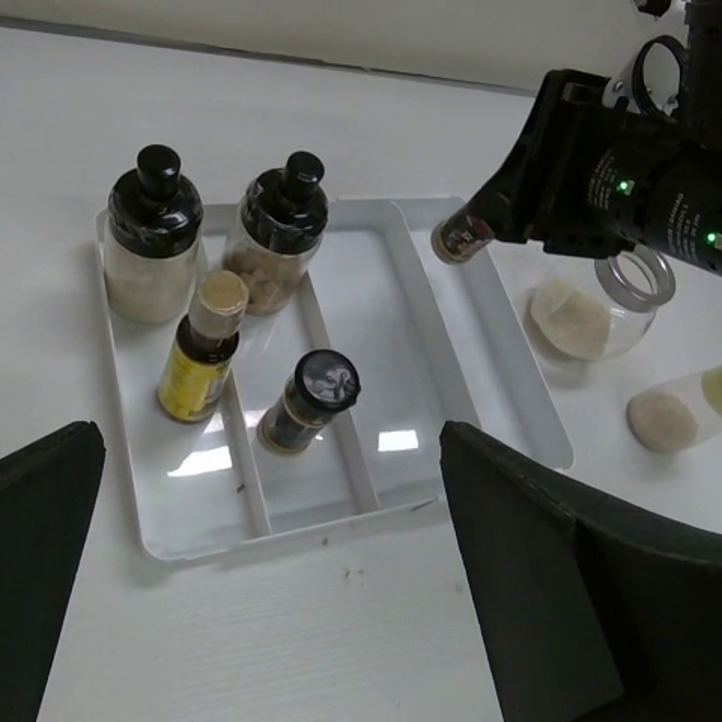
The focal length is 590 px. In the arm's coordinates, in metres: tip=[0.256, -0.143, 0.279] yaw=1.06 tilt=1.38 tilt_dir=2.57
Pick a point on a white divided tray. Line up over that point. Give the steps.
White divided tray: pixel (217, 495)
Going straight down, the gripper lands at: (168, 581)
Offset right in the picture ~ 0.028 m
Offset up in the picture ~ 0.057 m
Picture right, in the arm's axes = (cos(yaw), sin(yaw)) = (cos(1.06), sin(1.06)) = (0.489, 0.872)
Picture up, in the arm's axes = (-sin(yaw), cos(yaw)) = (-0.872, 0.489)
Move = offset right * picture right + offset up * picture up = 0.028 * (0.489, 0.872) + 0.057 * (-0.872, 0.489) = (-0.036, 0.052) m
New position = tip + move = (0.256, -0.143) + (-0.036, 0.052) = (0.220, -0.091) m
Length of the move = sqrt((-0.036)**2 + 0.052**2) = 0.063 m
Lined up before the move (within 0.02 m)? 0.063 >= 0.02, so no
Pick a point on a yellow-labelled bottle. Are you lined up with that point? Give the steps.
Yellow-labelled bottle: pixel (206, 337)
Going straight down, the gripper lands at: (168, 581)
Offset right in the picture ~ -0.001 m
Offset up in the picture ~ 0.107 m
Picture right, in the arm's axes = (cos(yaw), sin(yaw)) = (cos(1.06), sin(1.06)) = (0.489, 0.872)
Picture up, in the arm's axes = (-sin(yaw), cos(yaw)) = (-0.872, 0.489)
Move = offset right * picture right + offset up * picture up = -0.001 * (0.489, 0.872) + 0.107 * (-0.872, 0.489) = (-0.094, 0.051) m
New position = tip + move = (0.256, -0.143) + (-0.094, 0.051) = (0.162, -0.092) m
Length of the move = sqrt((-0.094)**2 + 0.051**2) = 0.107 m
Lined up (within 0.02 m)? 0.107 >= 0.02, so no
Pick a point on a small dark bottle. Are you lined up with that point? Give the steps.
Small dark bottle: pixel (324, 387)
Going straight down, the gripper lands at: (168, 581)
Offset right in the picture ~ 0.071 m
Offset up in the picture ~ 0.096 m
Picture right, in the arm's axes = (cos(yaw), sin(yaw)) = (cos(1.06), sin(1.06)) = (0.489, 0.872)
Picture up, in the arm's axes = (-sin(yaw), cos(yaw)) = (-0.872, 0.489)
Move = offset right * picture right + offset up * picture up = 0.071 * (0.489, 0.872) + 0.096 * (-0.872, 0.489) = (-0.049, 0.109) m
New position = tip + move = (0.256, -0.143) + (-0.049, 0.109) = (0.207, -0.034) m
Length of the move = sqrt((-0.049)**2 + 0.109**2) = 0.120 m
Lined up (within 0.02 m)? 0.120 >= 0.02, so no
